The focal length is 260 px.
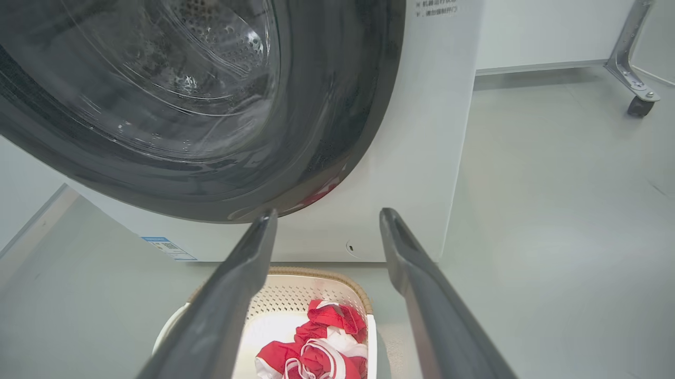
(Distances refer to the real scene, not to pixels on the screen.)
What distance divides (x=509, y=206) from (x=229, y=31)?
0.629 m

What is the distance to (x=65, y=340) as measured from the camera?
1.962 feet

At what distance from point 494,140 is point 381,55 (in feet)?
2.150

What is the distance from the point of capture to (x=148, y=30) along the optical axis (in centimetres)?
29.2

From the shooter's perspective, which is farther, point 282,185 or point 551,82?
point 551,82

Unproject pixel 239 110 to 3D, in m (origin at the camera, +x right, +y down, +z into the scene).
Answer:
(-0.125, -0.126, 0.334)

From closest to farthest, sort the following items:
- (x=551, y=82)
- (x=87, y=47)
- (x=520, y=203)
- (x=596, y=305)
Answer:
(x=87, y=47)
(x=596, y=305)
(x=520, y=203)
(x=551, y=82)

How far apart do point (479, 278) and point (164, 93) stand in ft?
1.997

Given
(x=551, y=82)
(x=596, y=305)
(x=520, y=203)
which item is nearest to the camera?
(x=596, y=305)

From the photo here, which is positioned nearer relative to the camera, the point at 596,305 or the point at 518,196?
the point at 596,305

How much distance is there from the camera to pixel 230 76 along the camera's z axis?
0.321m

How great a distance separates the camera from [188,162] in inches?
14.38

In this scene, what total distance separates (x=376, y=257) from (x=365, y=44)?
38.0 centimetres

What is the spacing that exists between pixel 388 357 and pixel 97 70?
1.990 ft

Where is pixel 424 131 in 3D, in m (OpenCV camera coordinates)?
(0.099, -0.087, 0.294)

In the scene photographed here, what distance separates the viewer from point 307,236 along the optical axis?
476mm

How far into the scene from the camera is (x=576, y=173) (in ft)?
1.975

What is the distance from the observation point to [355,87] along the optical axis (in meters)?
0.252

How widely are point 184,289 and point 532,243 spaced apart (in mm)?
784

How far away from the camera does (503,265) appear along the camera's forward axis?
509 millimetres

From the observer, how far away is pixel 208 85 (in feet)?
1.096

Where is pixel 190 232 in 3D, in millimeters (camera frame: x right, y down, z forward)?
(-288, 47, 507)

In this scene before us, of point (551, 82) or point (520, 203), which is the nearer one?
point (520, 203)
